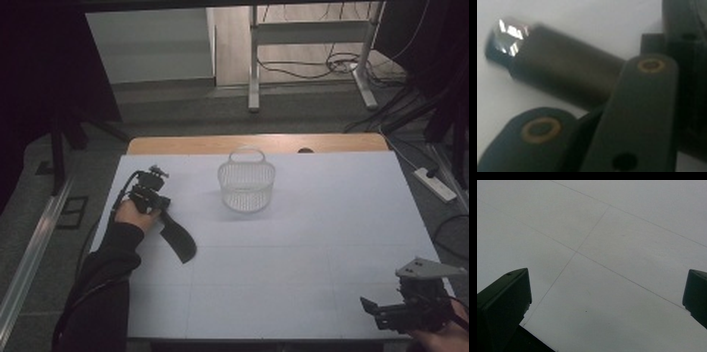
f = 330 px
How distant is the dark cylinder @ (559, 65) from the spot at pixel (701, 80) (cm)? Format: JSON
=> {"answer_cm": 4.0}
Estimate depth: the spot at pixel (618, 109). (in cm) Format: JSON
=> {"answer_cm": 6.7}
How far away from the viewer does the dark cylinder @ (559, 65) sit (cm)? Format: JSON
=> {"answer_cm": 9.7}
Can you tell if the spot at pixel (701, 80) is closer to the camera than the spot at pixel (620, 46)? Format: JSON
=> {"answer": true}
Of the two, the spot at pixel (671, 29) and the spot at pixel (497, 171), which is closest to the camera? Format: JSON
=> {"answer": "spot at pixel (497, 171)"}
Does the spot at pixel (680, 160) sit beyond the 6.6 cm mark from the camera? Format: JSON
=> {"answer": true}
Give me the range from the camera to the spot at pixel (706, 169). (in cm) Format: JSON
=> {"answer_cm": 10.3}
